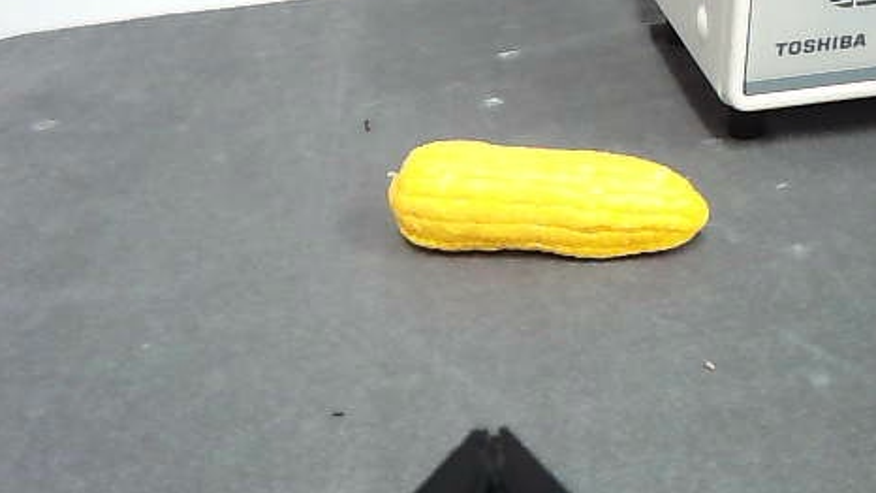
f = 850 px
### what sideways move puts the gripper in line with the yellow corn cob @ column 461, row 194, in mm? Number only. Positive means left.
+13

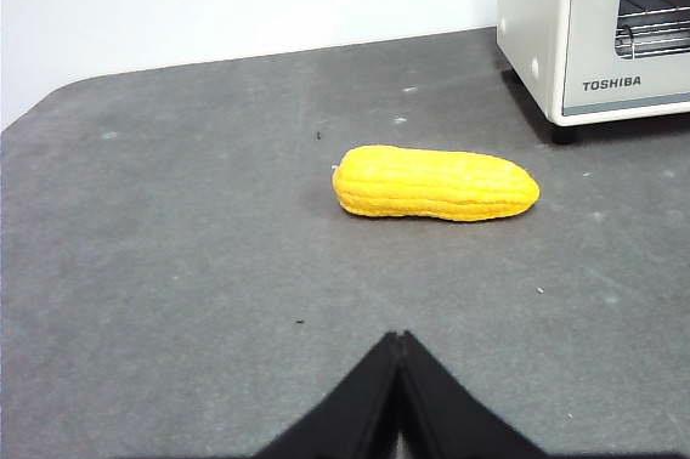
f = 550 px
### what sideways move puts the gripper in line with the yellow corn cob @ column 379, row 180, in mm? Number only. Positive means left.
+13

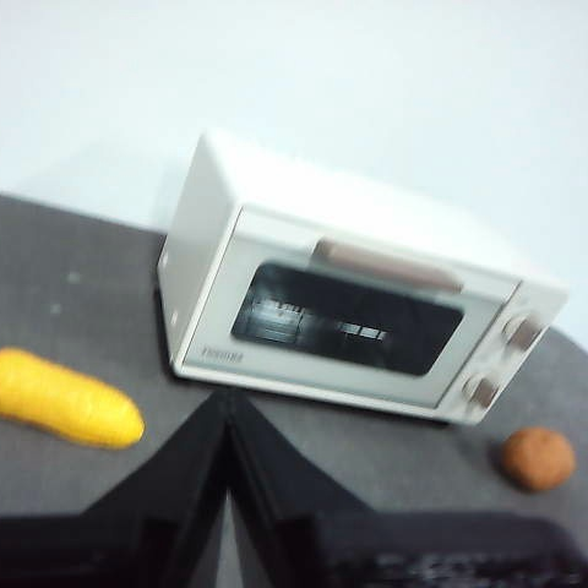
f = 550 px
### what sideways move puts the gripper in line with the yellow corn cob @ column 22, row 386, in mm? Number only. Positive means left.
+155

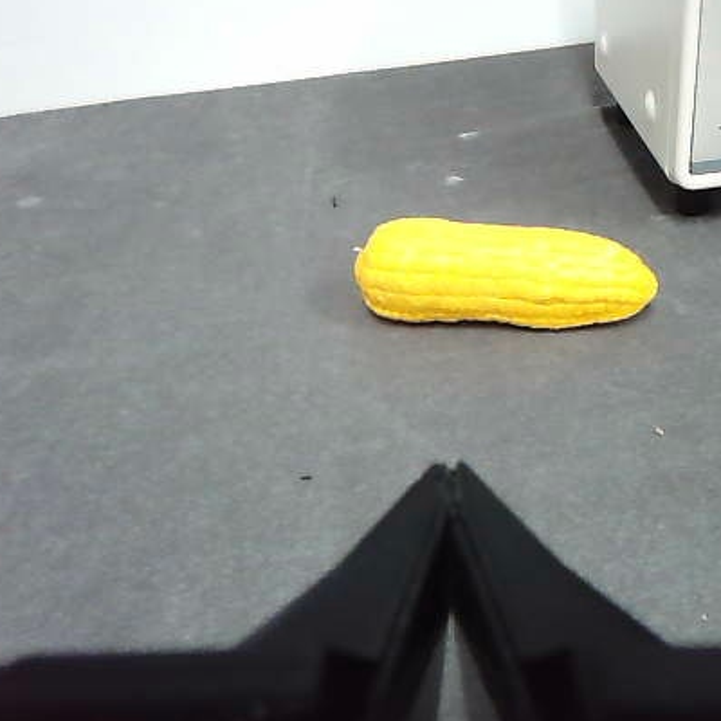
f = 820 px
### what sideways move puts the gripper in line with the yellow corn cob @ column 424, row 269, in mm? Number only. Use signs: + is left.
+11

